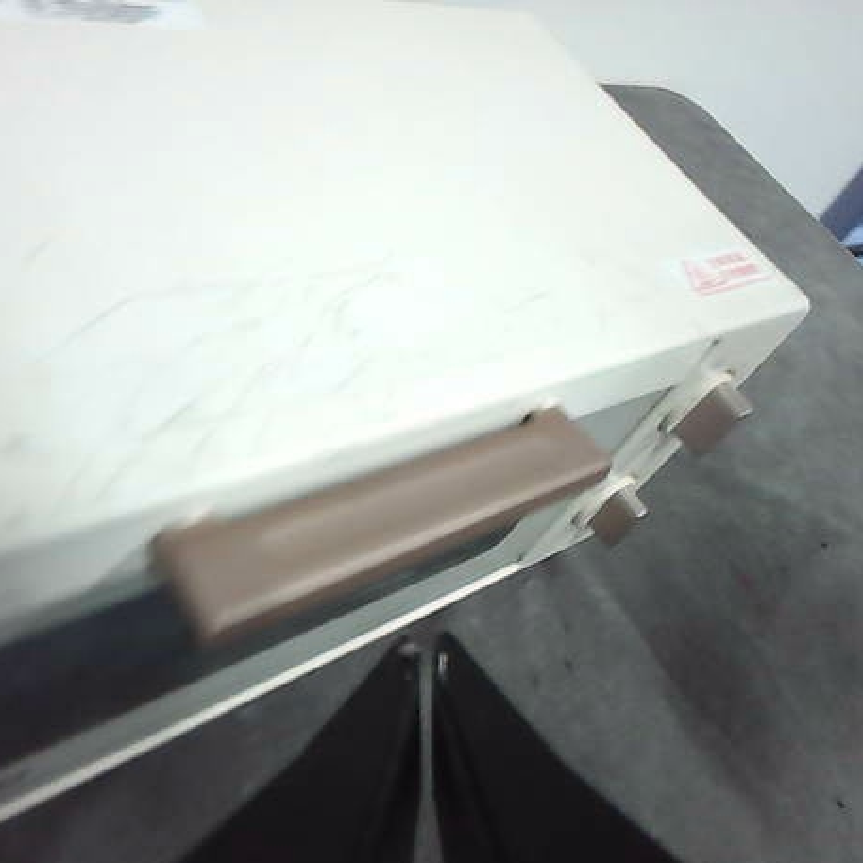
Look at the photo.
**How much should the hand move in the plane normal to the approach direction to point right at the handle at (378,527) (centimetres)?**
left: 1.2, down: 2.0

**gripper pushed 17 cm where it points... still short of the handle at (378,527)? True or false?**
False.

